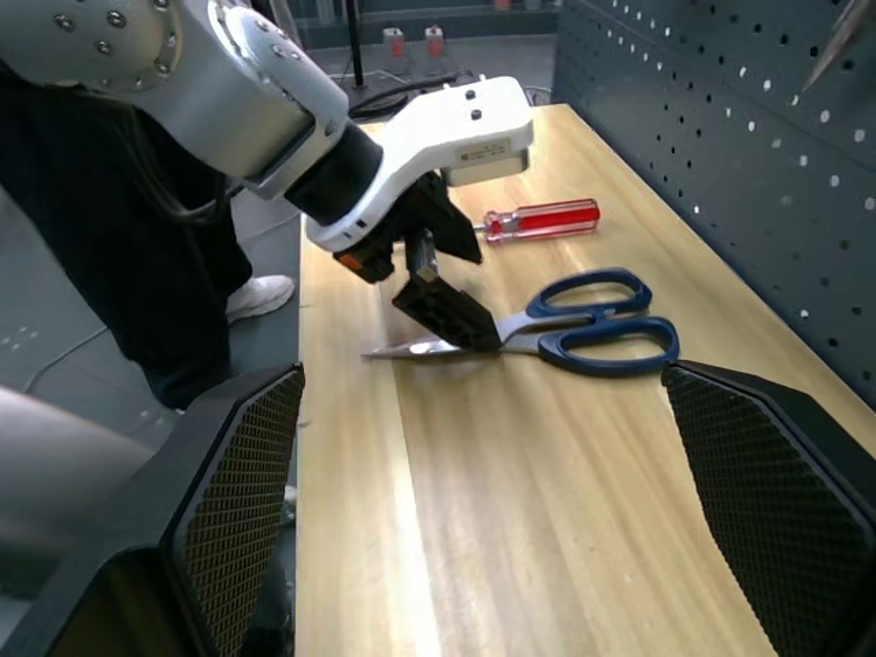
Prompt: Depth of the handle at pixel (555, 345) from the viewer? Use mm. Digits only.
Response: 311

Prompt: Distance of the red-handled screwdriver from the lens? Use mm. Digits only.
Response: 400

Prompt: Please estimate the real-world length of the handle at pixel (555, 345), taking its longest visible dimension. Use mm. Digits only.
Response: 80

